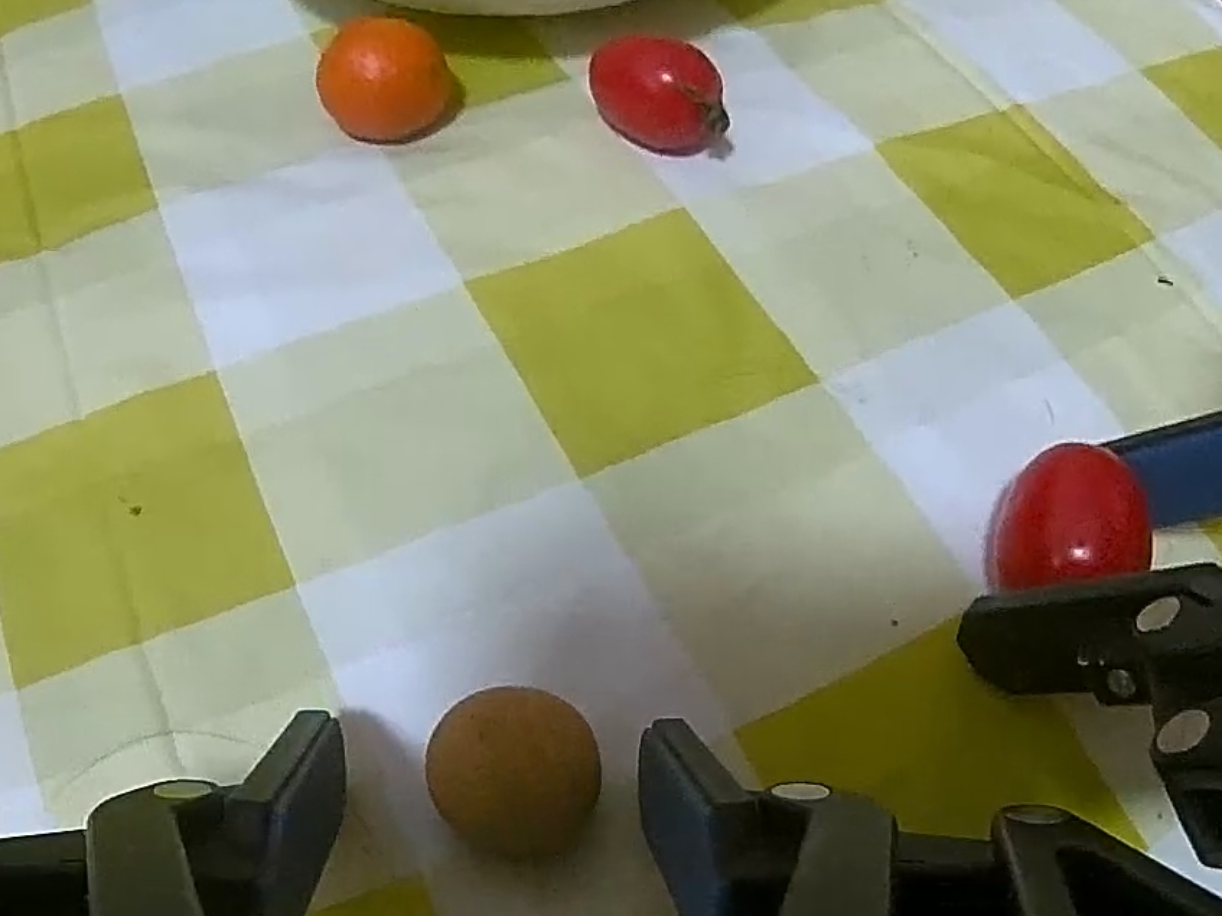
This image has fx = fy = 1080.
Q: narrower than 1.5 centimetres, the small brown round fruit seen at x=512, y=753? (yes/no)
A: no
